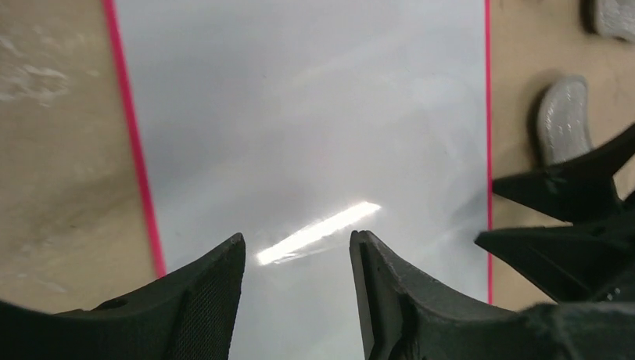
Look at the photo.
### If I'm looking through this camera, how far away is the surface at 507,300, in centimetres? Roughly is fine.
36 cm.

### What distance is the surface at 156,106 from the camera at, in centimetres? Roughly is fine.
20 cm.

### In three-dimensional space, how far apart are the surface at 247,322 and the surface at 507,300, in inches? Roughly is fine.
11 in.

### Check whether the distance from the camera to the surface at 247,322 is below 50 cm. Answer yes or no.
Yes.

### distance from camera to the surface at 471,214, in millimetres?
322 mm.

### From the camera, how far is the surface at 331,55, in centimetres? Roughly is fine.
24 cm.

